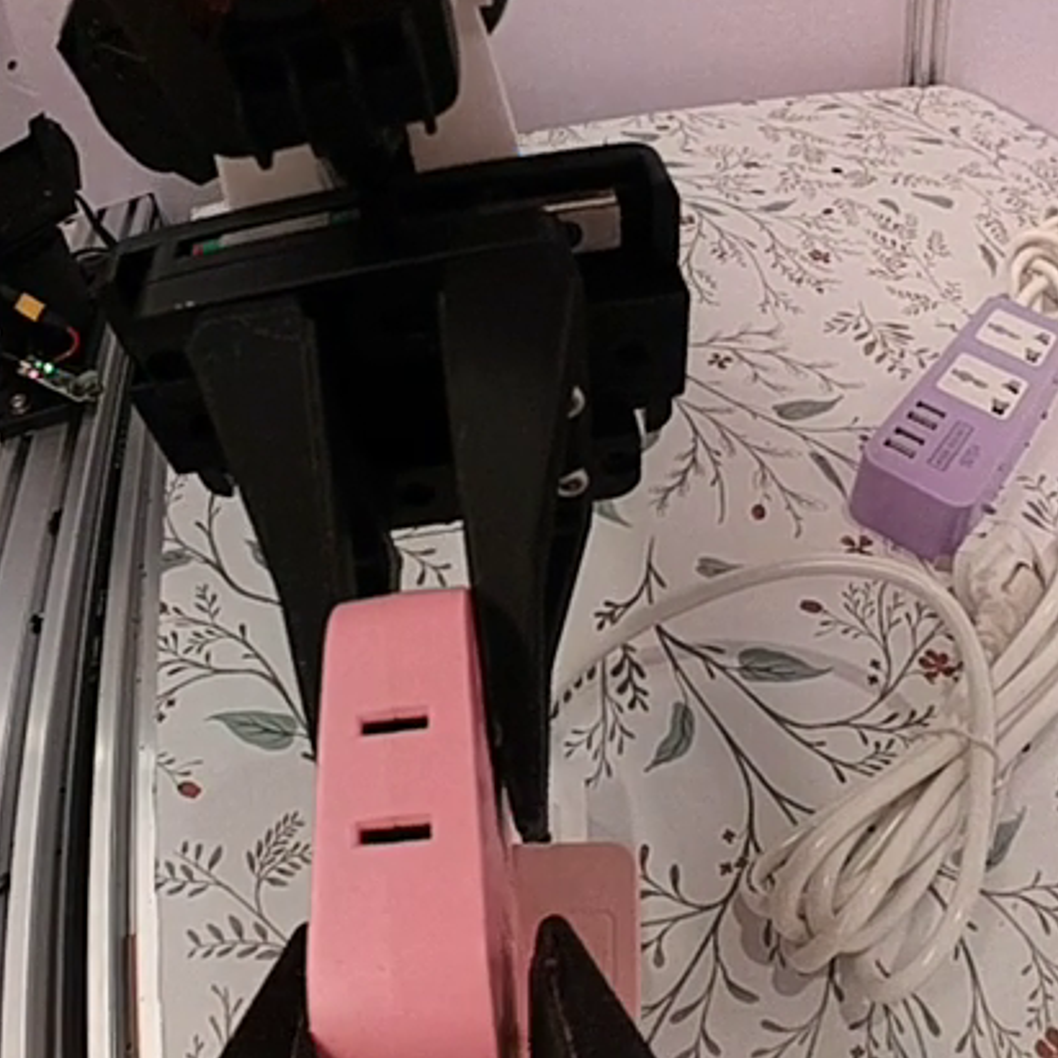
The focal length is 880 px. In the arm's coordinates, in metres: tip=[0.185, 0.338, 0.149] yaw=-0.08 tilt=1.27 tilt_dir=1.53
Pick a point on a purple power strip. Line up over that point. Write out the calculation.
Purple power strip: pixel (943, 456)
Spot straight below the gripper: (428, 954)
Error right in the picture ≈ 0.180 m
Error up in the picture ≈ 0.187 m
Picture right, in the arm's axes = (cos(yaw), sin(yaw)) = (cos(-0.08), sin(-0.08)) = (0.997, -0.080)
Picture up, in the arm's axes = (-sin(yaw), cos(yaw)) = (0.080, 0.997)
Move = error right * picture right + error up * picture up = 0.180 * (0.997, -0.080) + 0.187 * (0.080, 0.997) = (0.194, 0.172) m
New position = tip + move = (0.185, 0.338) + (0.194, 0.172) = (0.379, 0.510) m
Distance to move = sqrt(0.194^2 + 0.172^2) = 0.259 m
Lined up to begin with (within 0.02 m)? 0.259 >= 0.02, so no
